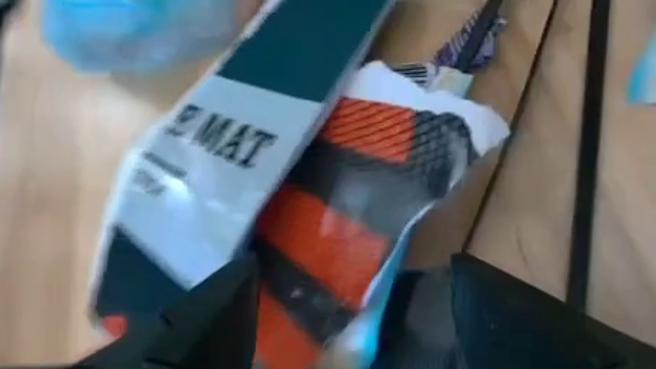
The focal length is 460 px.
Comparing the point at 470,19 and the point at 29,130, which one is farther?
the point at 29,130

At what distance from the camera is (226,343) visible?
7.0 cm

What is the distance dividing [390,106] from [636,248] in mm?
72

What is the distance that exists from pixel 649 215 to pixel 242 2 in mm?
177

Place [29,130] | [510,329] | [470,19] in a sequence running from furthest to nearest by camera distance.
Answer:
[29,130]
[470,19]
[510,329]

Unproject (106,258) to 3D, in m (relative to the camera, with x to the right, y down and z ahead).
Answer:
(-0.088, 0.029, 0.182)

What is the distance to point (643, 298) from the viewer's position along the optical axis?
0.339ft

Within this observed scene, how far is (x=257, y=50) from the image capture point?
180 mm

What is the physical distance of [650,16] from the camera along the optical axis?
122 mm

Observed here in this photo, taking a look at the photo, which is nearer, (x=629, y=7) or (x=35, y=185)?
(x=629, y=7)

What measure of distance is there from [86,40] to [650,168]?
222 millimetres

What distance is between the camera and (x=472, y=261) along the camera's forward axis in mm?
99

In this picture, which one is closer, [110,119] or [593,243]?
[593,243]

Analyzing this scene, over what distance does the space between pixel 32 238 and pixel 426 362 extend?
0.700ft

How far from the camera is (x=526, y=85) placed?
13.4 centimetres

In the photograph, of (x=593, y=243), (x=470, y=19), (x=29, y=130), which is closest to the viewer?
(x=593, y=243)

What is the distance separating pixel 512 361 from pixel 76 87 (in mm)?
268

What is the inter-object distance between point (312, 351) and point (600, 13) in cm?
12.2

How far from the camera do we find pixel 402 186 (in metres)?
0.125

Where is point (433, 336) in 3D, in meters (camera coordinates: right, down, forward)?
(0.029, 0.042, 0.125)

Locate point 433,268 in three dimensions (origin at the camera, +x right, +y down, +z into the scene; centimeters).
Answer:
(3.0, 2.4, 13.2)

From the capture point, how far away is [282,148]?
148mm

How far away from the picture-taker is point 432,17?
0.519ft
